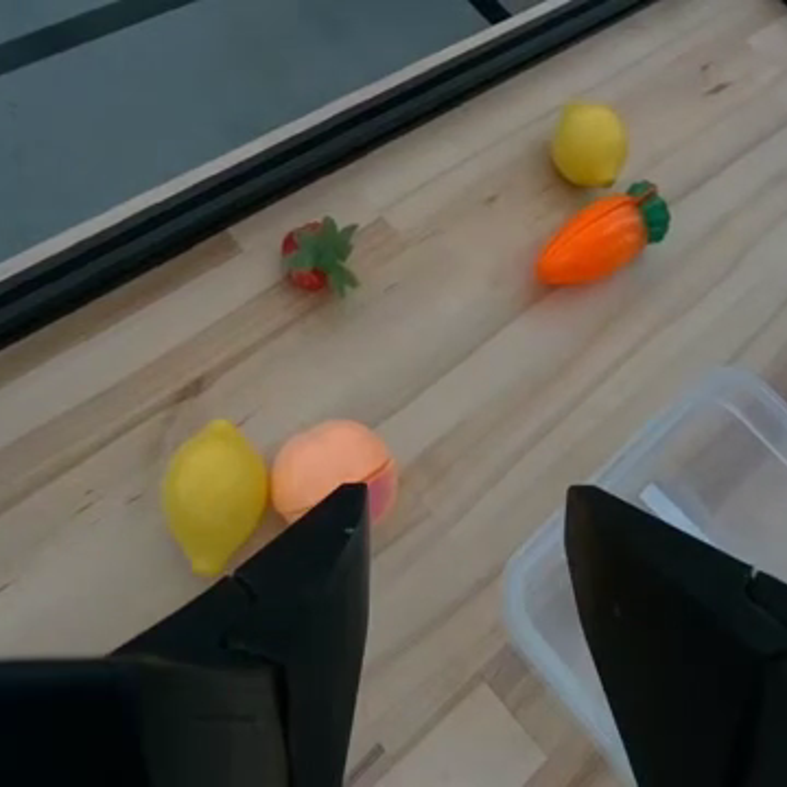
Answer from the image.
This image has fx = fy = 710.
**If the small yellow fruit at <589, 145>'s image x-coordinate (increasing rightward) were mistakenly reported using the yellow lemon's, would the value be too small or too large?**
too small

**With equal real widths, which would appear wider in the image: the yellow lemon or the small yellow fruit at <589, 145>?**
the yellow lemon

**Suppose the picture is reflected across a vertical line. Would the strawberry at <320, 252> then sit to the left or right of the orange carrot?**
right

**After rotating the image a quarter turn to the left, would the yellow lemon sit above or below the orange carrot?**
below

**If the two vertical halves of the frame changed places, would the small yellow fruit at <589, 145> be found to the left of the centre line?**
yes

